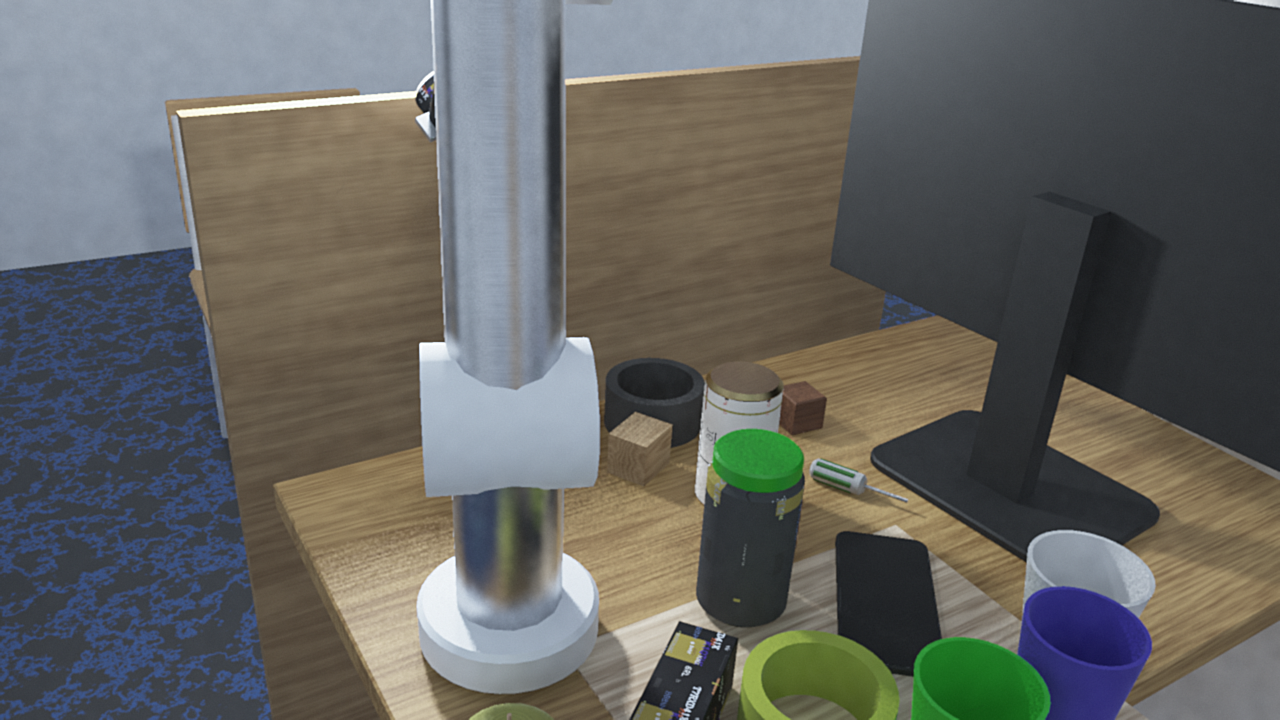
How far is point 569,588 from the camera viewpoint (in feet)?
2.459

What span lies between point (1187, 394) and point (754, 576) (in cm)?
36.9

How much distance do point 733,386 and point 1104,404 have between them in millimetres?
498

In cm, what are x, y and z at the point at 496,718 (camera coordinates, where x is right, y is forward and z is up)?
(-8.3, 59.7, -20.7)

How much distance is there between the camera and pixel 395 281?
1.038 m

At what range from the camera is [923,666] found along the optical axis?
627 millimetres

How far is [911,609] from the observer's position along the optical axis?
0.788m

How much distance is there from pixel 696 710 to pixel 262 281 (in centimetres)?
58.5

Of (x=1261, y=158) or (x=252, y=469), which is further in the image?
(x=252, y=469)

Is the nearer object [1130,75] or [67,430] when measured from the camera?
[1130,75]

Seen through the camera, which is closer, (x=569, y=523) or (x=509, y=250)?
(x=509, y=250)

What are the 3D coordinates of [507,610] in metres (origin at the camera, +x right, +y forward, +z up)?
(-0.090, 0.699, -0.170)

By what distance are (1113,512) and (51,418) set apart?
2.604 m

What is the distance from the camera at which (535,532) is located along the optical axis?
0.677 metres

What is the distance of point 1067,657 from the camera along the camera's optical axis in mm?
605

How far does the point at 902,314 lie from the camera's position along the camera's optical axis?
350.8 cm

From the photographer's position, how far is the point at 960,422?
3.431 feet
